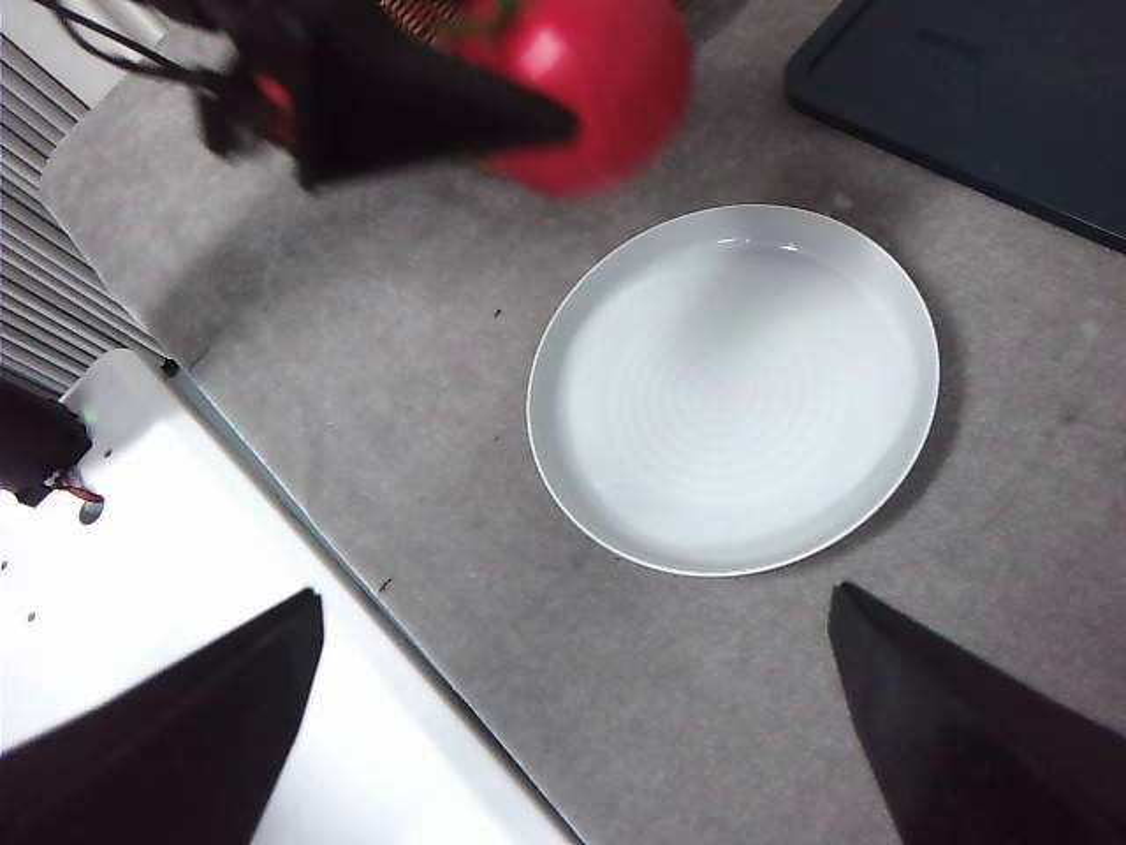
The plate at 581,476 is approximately 18.6 cm in width.
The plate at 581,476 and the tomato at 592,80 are 19.2 cm apart.
